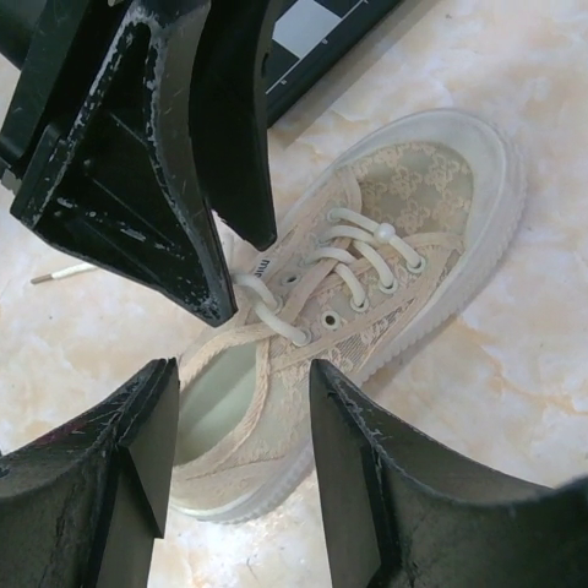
Image question: is the shoe at pixel (396, 232) up or down from the chessboard at pixel (320, 25)?
Answer: down
Which direction in the image should the chessboard at pixel (320, 25) move to be in line with the gripper? Say right or left.
Answer: left
Which lateral side of the shoe at pixel (396, 232), as seen in the photo, are the fingertips on?
Answer: left
